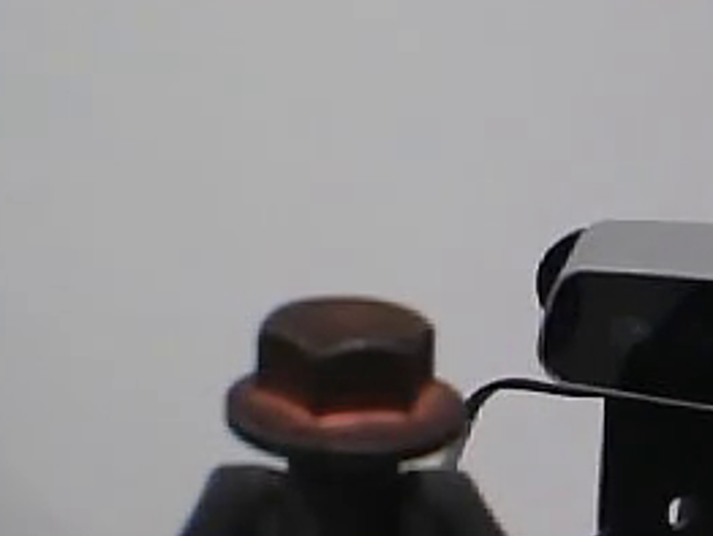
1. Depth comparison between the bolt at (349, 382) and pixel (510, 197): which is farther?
pixel (510, 197)
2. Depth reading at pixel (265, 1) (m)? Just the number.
0.74
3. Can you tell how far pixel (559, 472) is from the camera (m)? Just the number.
0.78
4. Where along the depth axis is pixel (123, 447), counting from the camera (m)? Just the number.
0.85
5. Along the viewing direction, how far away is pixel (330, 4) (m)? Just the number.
0.73
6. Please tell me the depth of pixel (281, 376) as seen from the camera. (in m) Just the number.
0.11
